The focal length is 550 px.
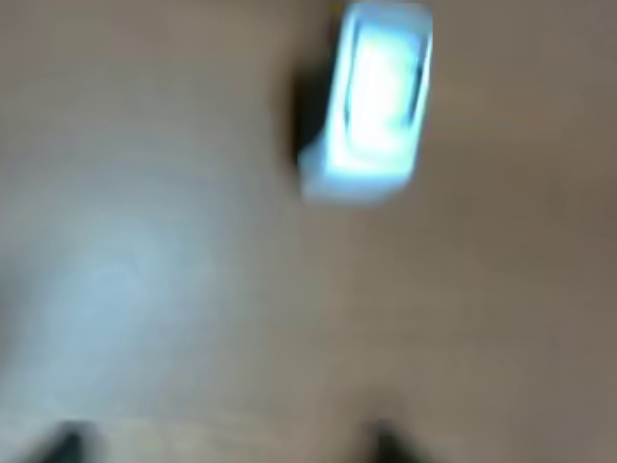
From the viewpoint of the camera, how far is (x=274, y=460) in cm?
46.0

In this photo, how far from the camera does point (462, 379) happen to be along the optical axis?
1.903ft

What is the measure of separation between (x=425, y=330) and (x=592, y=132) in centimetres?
35.8

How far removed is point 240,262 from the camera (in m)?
0.464

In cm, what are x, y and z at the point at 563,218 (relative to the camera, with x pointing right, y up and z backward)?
(28.9, 1.4, -68.8)

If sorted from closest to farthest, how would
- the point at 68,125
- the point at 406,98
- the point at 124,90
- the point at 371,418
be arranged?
the point at 68,125 → the point at 124,90 → the point at 406,98 → the point at 371,418

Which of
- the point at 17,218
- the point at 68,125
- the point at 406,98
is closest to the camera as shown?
the point at 17,218

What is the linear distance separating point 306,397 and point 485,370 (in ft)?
0.707

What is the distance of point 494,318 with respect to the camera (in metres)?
0.612

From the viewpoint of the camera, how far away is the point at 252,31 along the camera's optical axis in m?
0.498

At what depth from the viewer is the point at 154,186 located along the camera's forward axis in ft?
1.417

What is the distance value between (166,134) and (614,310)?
1.899ft

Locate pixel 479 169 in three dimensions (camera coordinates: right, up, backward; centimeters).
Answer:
(17.8, 6.5, -62.7)

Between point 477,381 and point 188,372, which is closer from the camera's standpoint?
point 188,372

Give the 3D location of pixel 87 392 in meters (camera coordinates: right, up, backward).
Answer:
(-0.165, -0.121, -0.385)

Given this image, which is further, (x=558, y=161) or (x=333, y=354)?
(x=558, y=161)

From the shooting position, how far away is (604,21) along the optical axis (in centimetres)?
77.0

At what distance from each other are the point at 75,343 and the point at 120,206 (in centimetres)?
11.1

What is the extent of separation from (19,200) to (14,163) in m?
0.028

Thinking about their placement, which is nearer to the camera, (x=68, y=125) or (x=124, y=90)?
(x=68, y=125)

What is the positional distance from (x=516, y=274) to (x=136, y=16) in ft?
1.543

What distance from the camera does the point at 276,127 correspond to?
19.63 inches

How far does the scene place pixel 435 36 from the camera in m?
0.614
